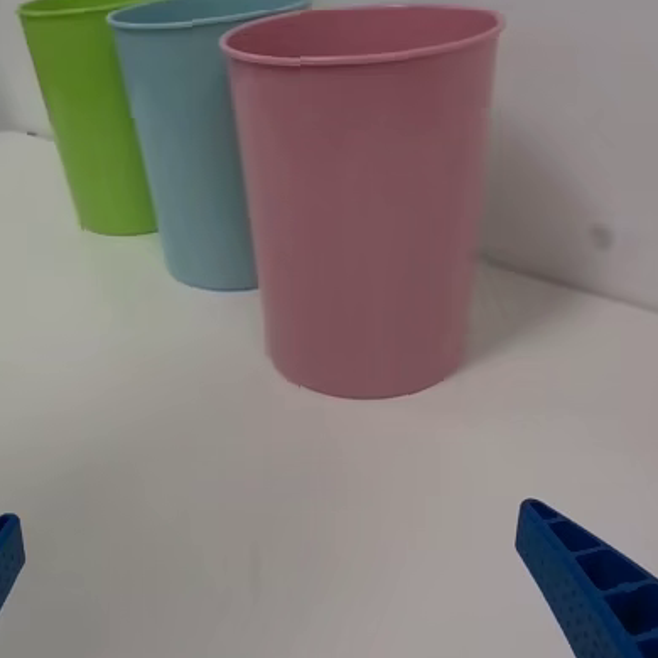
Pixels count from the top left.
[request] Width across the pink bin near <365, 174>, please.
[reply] about 14.0 cm
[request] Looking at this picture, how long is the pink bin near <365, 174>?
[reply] about 26.4 cm
